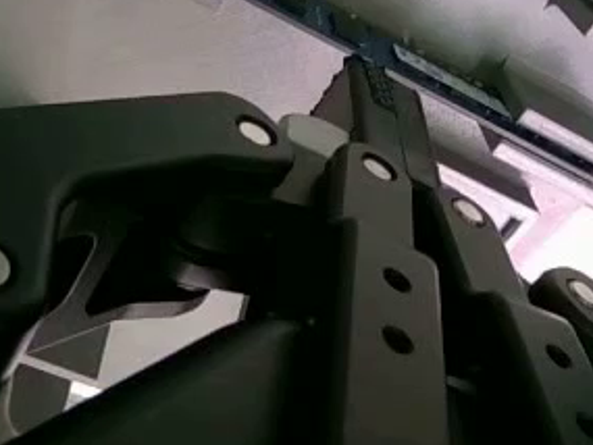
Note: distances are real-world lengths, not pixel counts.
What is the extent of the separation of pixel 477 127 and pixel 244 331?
0.149 metres

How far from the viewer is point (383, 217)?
0.111 metres

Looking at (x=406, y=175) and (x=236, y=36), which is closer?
(x=406, y=175)

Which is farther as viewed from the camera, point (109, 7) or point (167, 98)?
point (109, 7)

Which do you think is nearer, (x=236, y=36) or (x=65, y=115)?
(x=65, y=115)

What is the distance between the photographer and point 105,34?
20.6 centimetres

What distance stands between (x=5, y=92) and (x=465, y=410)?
163mm

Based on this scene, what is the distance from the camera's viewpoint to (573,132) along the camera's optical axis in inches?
7.93

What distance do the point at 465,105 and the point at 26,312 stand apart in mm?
142

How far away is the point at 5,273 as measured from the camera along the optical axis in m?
0.077

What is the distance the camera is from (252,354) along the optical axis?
0.285ft

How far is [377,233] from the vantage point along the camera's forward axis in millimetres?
103

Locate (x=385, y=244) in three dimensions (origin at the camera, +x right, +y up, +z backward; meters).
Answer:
(0.011, -0.003, -0.102)

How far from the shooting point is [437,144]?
22.5cm

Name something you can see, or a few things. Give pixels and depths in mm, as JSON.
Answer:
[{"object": "ram", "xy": [444, 73], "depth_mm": 202}]

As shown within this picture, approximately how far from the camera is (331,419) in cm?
7.3

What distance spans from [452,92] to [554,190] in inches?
2.32

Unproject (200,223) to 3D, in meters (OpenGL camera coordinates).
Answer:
(-0.013, 0.000, -0.112)
